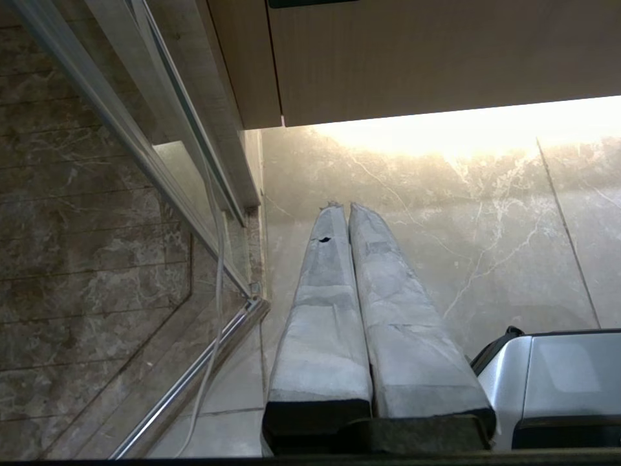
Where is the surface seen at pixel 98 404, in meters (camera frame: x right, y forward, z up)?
(-0.328, 0.633, -0.264)

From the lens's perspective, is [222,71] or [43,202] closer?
[222,71]

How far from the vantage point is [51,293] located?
0.701 meters

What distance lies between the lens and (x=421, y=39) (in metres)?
0.491

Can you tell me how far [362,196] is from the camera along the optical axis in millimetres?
800

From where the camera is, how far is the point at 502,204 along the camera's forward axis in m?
0.788

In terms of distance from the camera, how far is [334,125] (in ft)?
2.797

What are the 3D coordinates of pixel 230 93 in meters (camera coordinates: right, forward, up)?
(-0.100, 0.515, 0.171)

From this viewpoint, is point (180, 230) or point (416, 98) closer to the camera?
point (416, 98)

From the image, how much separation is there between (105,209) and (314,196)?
0.386m

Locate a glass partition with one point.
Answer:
[109,129]

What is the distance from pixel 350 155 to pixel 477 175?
249 mm

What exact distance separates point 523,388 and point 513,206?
0.423 m

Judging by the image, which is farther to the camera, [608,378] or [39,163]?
[39,163]

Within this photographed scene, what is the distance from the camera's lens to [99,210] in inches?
30.10

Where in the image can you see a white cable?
(218, 298)

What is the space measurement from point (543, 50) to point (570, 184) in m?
0.367

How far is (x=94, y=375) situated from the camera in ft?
2.128

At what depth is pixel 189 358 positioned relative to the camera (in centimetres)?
65.7
